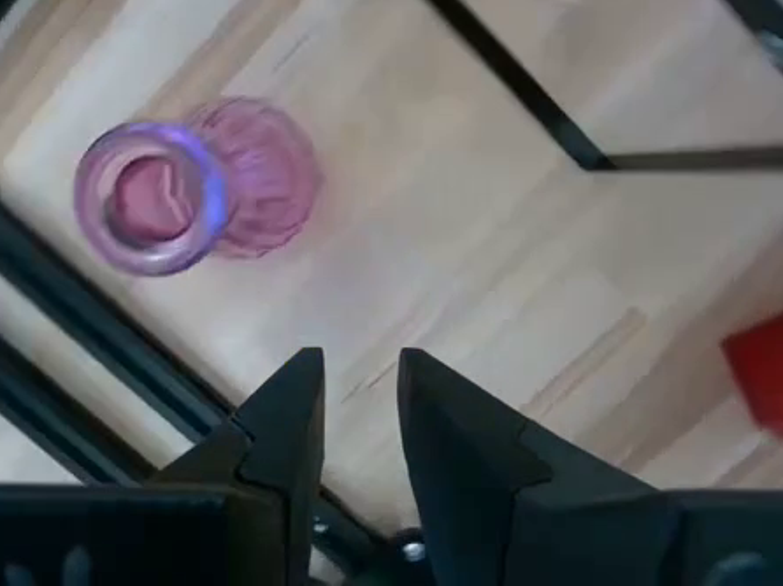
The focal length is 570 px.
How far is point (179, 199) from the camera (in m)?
0.124
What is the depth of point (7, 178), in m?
0.270
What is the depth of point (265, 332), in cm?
28.0
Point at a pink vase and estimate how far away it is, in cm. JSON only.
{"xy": [201, 185], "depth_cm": 12.5}
